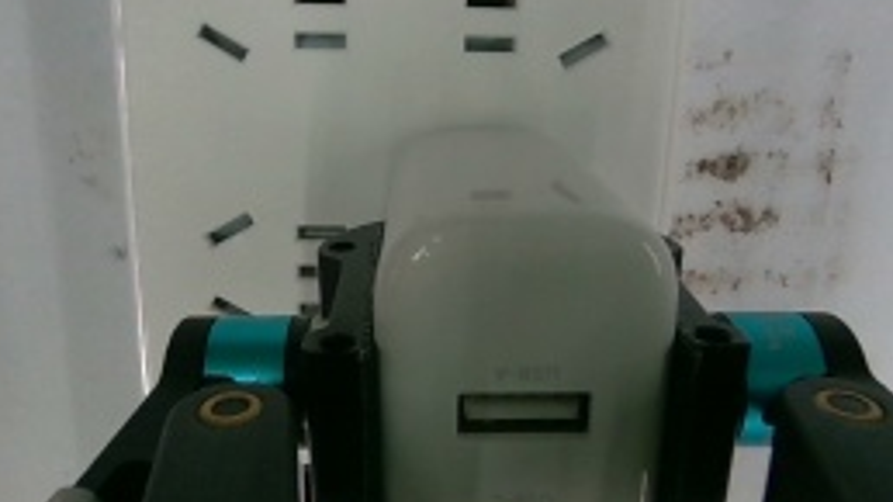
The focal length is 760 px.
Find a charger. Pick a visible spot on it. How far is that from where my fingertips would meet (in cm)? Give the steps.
Where the fingertips would meet: at (473, 285), depth ~ 11.2 cm
Charger: at (524, 278), depth ~ 7.3 cm
Ahead = object depth - fingertip depth = 7.3 - 11.2 = -3.9 cm
Right of the fingertips ~ 0.2 cm
Down from the fingertips ~ -0.3 cm
Straight-line distance = sqrt(ahead**2 + right**2 + down**2) = sqrt((-3.9)**2 + 0.2**2 + (-0.3)**2) = 3.9 cm
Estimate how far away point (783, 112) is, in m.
0.147
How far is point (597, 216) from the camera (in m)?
0.073
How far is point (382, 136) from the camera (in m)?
0.117
